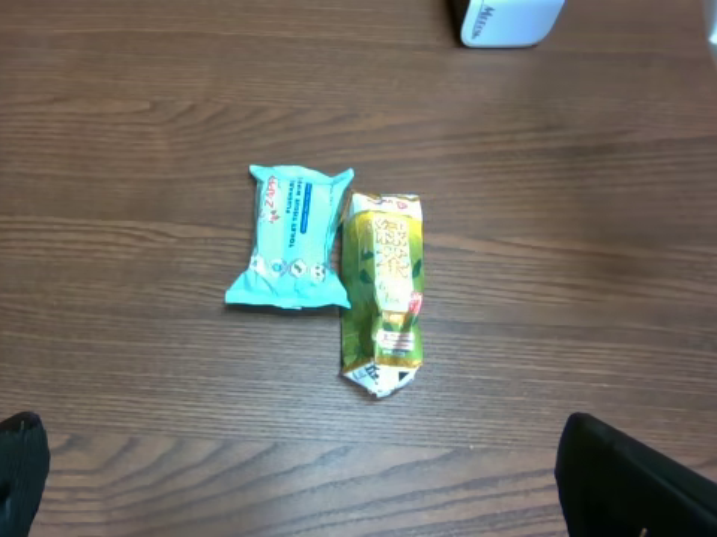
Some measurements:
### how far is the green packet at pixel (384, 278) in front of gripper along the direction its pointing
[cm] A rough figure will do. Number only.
21

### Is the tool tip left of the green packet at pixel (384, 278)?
Yep.

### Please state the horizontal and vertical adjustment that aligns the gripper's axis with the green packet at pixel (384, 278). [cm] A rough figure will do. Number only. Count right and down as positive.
6, 7

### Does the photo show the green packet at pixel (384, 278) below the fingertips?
Nope.

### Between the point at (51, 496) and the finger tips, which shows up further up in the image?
The finger tips.

